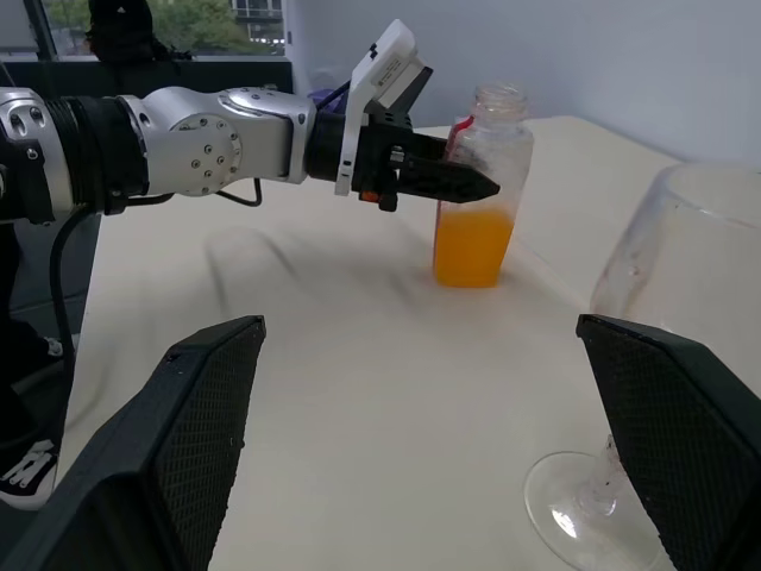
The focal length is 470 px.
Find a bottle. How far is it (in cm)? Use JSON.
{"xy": [492, 142], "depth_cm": 32.1}
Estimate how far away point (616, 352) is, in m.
0.089
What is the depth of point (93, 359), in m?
0.316
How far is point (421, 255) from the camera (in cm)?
43.8
